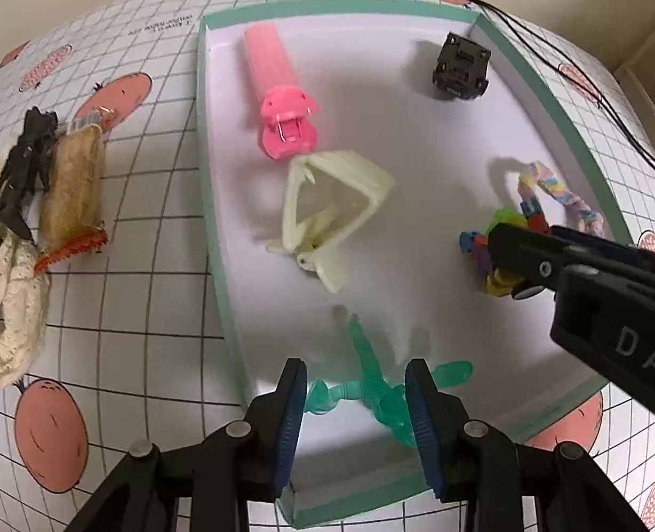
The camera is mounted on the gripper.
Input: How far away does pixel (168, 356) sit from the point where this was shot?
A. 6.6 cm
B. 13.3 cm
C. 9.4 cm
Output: B
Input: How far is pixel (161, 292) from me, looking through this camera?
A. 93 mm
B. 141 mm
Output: B
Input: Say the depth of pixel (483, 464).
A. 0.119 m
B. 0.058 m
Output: B
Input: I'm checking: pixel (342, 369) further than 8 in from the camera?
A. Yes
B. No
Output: B
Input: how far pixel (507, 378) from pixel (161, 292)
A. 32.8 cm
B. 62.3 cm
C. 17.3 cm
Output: C
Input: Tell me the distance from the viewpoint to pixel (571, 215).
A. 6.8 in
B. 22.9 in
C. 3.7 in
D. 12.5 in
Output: A
